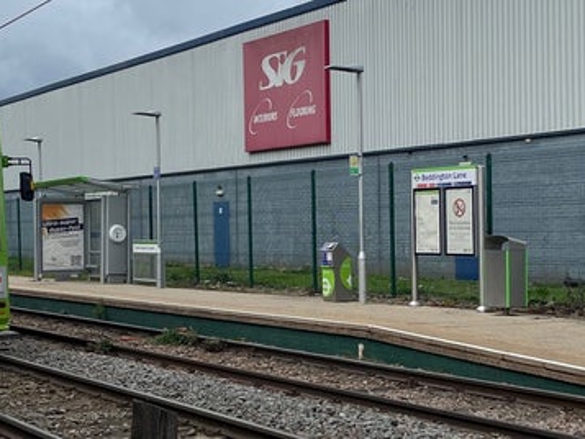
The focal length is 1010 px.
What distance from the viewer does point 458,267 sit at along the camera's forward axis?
80.3 ft

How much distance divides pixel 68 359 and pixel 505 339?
6096 mm

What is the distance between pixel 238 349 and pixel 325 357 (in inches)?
90.1

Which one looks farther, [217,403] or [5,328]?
[5,328]

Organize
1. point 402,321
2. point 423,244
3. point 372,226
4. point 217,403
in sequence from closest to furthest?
point 217,403 → point 402,321 → point 423,244 → point 372,226

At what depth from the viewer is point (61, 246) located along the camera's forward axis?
27944 mm

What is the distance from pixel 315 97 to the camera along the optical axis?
104 feet

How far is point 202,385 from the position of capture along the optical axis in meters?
11.8

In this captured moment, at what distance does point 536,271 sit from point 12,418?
1668cm

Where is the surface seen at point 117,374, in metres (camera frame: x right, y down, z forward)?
(-2.26, 2.00, 12.91)

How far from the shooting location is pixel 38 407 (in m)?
10.6

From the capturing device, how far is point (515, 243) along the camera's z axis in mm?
16477

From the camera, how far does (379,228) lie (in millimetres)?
28129

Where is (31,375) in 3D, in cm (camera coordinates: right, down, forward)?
(-332, 200, 1271)

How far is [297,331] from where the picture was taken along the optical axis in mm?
14980

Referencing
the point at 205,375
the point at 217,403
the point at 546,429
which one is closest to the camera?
the point at 546,429

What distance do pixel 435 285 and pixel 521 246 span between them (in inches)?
225

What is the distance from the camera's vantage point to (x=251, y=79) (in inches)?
1346

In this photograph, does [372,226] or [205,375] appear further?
[372,226]

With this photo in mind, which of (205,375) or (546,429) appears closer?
(546,429)

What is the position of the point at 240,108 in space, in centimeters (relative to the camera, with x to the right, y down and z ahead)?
(-181, -382, 3483)

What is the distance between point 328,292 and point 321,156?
1230cm

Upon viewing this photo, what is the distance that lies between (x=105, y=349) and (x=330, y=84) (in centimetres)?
1763
